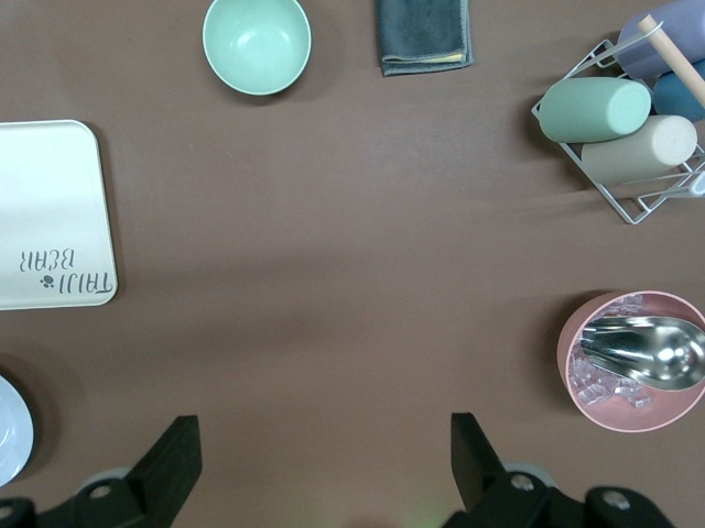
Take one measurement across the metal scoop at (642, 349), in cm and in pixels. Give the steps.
Physical size ≈ 9.0 cm
Opposite edges: (642, 317), (642, 382)
Size in the image = 382 - 317 = 65 px
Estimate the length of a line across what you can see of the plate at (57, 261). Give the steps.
Physical size ≈ 26.9 cm
Opposite edges: (50, 121), (59, 306)
Size in the image = √((59 - 50)² + (306 - 121)²) = 185 px
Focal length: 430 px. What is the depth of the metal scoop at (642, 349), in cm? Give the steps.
Depth = focal length · physical size / size in the image = 430 · 9.0 / 65 = 59.5 cm
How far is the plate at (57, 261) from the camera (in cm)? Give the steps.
Depth = focal length · physical size / size in the image = 430 · 26.9 / 185 = 62.5 cm
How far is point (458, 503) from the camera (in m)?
0.690
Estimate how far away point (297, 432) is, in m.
0.673
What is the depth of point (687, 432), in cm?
67.3
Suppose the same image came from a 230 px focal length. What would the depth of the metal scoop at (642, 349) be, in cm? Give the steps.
Depth = focal length · physical size / size in the image = 230 · 9.0 / 65 = 31.8 cm
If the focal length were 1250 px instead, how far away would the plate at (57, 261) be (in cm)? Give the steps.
Depth = focal length · physical size / size in the image = 1250 · 26.9 / 185 = 181.8 cm
